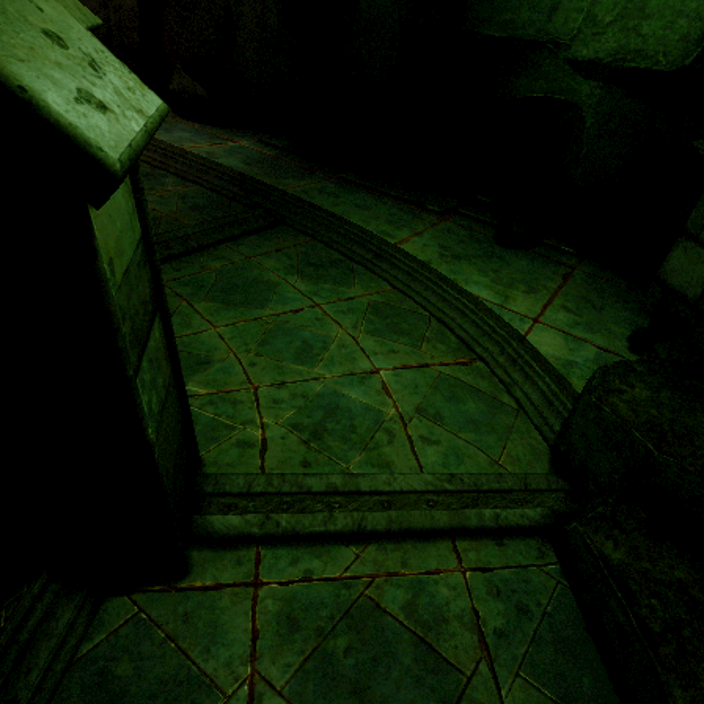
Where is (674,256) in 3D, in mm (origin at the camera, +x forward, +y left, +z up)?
(5480, -3753, 1101)

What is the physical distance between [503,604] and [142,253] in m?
2.68

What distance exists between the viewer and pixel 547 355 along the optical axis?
184 inches

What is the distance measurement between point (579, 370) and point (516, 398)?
699 millimetres

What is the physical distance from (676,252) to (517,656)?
4937 mm

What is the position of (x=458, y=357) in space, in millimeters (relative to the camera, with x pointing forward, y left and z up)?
(4930, -1076, -60)

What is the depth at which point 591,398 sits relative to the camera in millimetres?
3535

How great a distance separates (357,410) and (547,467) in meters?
1.57

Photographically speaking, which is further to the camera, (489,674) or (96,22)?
(96,22)

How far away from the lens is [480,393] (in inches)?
176

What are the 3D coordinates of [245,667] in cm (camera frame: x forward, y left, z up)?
(243, 49, -151)

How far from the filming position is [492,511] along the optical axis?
3273 mm

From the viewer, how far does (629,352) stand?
4.97 meters

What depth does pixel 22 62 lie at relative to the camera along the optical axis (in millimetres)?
1492

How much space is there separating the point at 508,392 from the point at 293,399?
1.98m

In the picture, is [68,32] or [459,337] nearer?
[68,32]

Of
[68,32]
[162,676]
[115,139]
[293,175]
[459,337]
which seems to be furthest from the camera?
[293,175]

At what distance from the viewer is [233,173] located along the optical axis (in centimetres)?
766

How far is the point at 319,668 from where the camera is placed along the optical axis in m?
2.45

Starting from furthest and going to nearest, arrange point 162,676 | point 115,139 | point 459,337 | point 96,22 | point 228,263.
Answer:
1. point 228,263
2. point 459,337
3. point 96,22
4. point 162,676
5. point 115,139

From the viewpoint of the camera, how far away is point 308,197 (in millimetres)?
7392

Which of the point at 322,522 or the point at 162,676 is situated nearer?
the point at 162,676

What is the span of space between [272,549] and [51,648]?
3.52 ft
